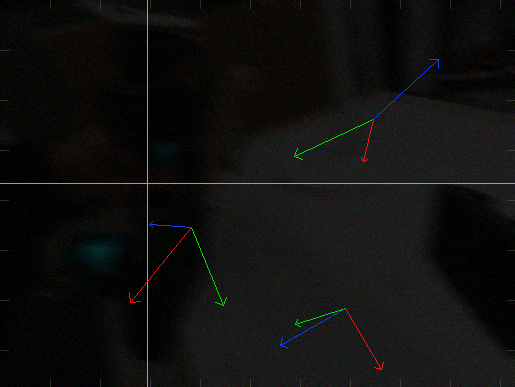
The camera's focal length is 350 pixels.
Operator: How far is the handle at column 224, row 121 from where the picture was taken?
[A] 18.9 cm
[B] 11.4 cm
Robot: A
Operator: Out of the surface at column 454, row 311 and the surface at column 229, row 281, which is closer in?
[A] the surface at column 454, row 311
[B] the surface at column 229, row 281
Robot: A
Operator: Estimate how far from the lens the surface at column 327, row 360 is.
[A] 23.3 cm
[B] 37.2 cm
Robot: A
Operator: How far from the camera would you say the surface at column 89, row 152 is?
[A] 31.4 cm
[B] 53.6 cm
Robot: A
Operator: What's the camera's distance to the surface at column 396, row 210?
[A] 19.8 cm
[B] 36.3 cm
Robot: B
